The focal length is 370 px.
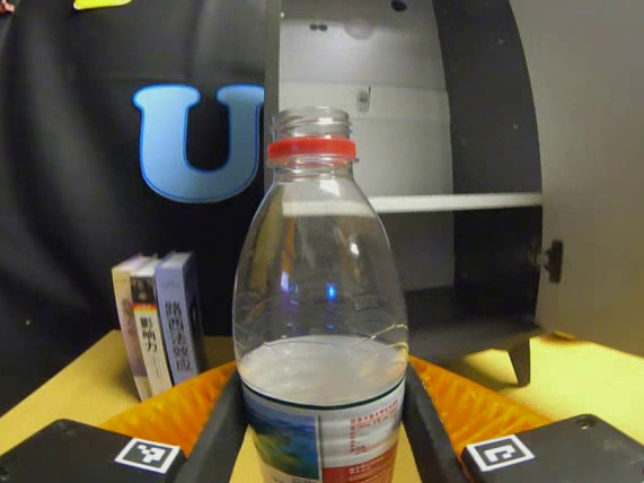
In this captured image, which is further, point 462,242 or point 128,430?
point 462,242

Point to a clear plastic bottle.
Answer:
[320,323]

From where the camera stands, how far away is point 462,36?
54.4cm

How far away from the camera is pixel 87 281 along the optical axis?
2.355ft

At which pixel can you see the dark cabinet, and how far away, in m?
(391, 110), 0.631 m

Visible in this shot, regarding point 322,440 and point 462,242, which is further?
point 462,242

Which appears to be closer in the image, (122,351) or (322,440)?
(322,440)

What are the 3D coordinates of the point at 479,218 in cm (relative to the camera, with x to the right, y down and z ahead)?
(27.1, -3.8, 57.7)

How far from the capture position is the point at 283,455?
0.350ft

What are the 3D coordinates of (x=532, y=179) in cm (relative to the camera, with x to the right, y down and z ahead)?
(29.6, -8.8, 43.7)

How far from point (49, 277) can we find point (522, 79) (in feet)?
3.479

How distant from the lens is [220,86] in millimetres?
732

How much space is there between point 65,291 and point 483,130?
38.46 inches

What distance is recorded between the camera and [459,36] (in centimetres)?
55.6

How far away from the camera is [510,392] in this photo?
469 millimetres

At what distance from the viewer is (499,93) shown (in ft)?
1.568

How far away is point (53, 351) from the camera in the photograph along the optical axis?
71.6cm

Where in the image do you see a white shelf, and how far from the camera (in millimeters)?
(448, 203), 368 millimeters

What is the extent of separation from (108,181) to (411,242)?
0.660 metres

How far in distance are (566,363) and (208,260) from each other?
76.7 centimetres
